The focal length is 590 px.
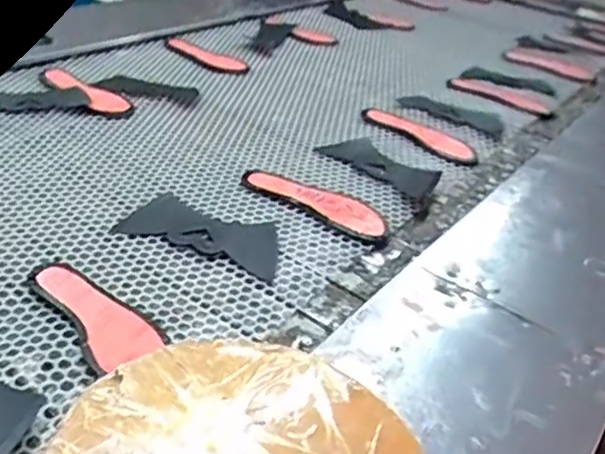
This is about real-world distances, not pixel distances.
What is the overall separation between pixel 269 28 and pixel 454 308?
1.053 metres

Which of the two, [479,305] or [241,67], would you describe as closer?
[479,305]

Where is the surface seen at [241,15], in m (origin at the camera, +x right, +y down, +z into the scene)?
(-0.160, -0.552, 1.524)

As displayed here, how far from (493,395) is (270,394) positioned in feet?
0.740

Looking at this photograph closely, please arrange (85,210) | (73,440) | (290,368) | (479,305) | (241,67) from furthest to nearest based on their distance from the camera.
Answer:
1. (241,67)
2. (85,210)
3. (479,305)
4. (290,368)
5. (73,440)

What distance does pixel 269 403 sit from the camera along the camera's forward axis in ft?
1.357

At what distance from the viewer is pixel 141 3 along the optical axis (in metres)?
1.684

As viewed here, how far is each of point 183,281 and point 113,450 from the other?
0.993 feet

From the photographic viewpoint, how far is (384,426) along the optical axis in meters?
0.403

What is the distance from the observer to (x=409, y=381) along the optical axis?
539mm

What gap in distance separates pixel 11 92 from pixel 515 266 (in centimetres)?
84.8

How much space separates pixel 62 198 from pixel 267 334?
13.97 inches

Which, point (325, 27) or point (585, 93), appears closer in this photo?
point (585, 93)

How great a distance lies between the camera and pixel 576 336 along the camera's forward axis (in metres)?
0.611

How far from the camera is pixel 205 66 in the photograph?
122.7 cm

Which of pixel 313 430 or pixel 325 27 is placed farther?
pixel 325 27

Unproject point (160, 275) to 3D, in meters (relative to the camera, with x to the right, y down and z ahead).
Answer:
(-0.162, 0.056, 0.661)

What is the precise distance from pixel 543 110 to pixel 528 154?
0.881ft

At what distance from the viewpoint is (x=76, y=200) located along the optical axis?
76.0 cm

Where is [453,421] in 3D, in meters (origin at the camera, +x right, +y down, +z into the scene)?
(0.127, 0.164, 0.503)

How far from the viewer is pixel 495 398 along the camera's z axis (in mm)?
531

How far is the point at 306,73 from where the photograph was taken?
1272mm

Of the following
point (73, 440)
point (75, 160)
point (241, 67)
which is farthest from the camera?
point (241, 67)
